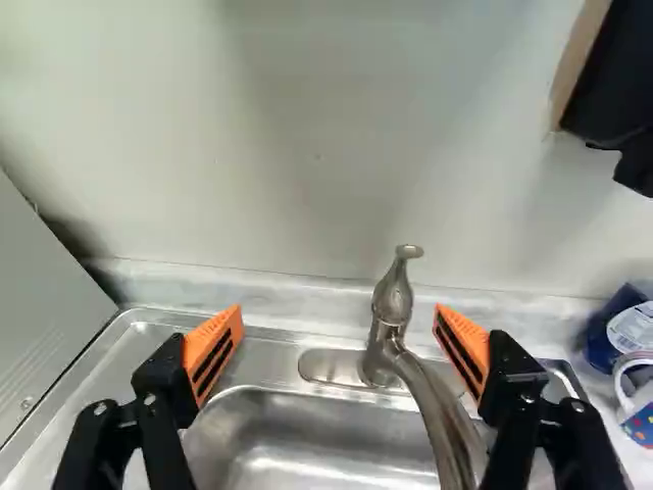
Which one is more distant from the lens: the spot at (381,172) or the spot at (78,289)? the spot at (78,289)
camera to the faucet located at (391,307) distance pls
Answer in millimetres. 270 mm
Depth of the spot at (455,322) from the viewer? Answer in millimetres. 151 mm
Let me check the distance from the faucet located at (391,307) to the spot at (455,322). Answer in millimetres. 121 mm
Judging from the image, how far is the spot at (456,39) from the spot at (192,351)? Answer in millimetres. 309 mm
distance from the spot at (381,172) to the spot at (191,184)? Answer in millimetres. 257 mm
